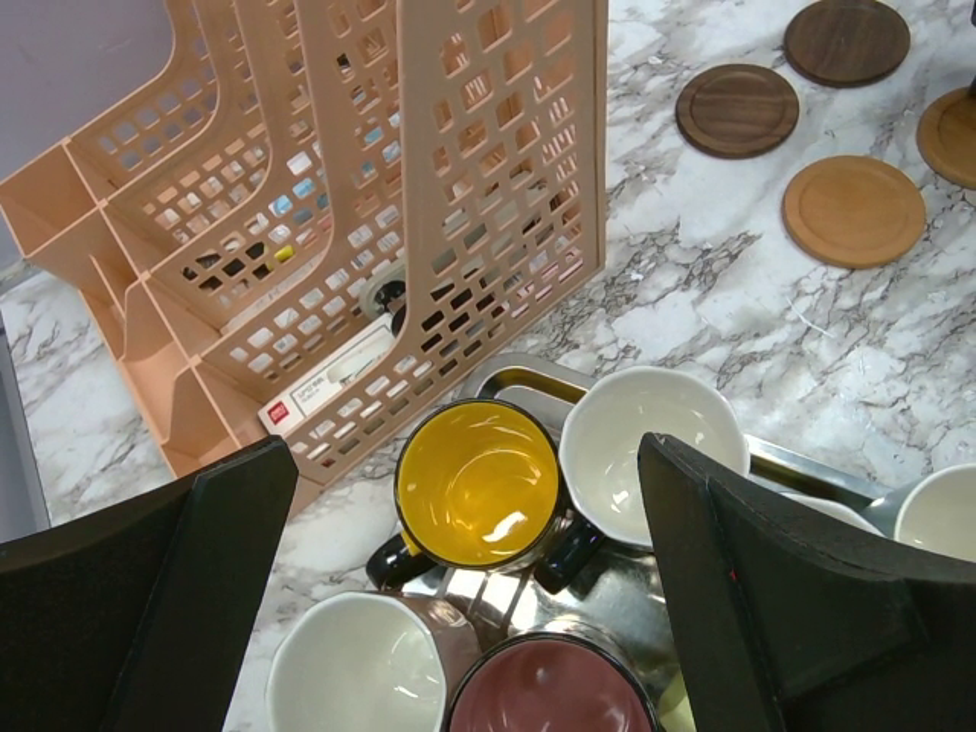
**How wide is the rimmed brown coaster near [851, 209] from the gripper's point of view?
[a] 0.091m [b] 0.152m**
a

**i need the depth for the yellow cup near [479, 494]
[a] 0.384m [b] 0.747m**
a

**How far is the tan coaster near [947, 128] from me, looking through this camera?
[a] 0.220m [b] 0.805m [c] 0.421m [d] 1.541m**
c

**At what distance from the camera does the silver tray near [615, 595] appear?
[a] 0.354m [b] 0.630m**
a

